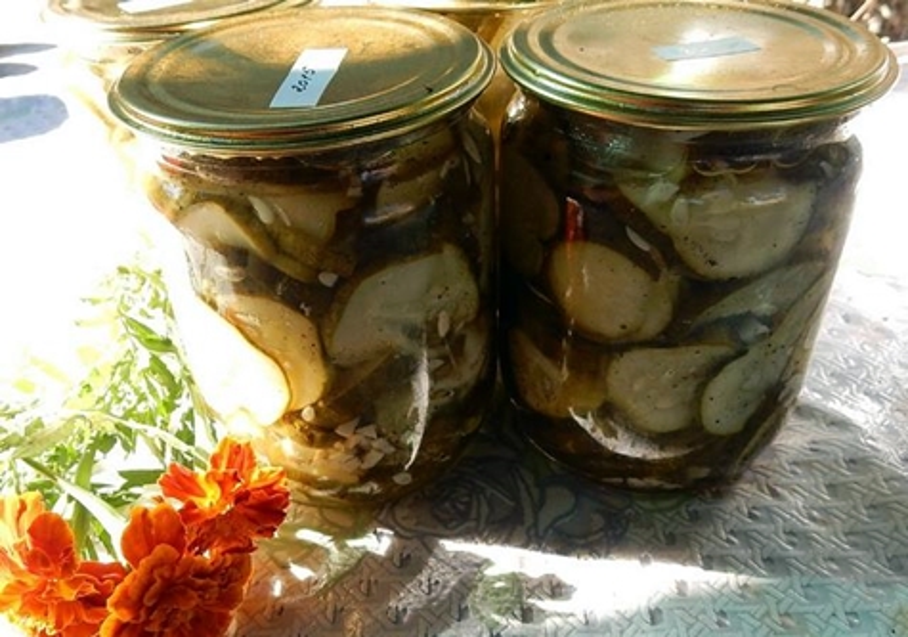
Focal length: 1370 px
Work out how far the sliced cucumber in brine near (729, 220) is from the camera's viewpoint. I need it in millimeters. Roughly is fine. Number only. 333
If I'm looking through this camera, how far away is the white label near (706, 48), in millimeters? Roughly is fine. Number only. 347
From where this photo was taken, how far away is the orange marigold flower near (228, 500), in millimeters? Roughly is fine. Number only. 325
Find the depth of the screw-top lid near (304, 81). I need it in millimeters. Roughly is fine. Number only. 337
depth of the spot at pixel (415, 486)
I need it in millimeters. Roughly is fine. Number only. 390
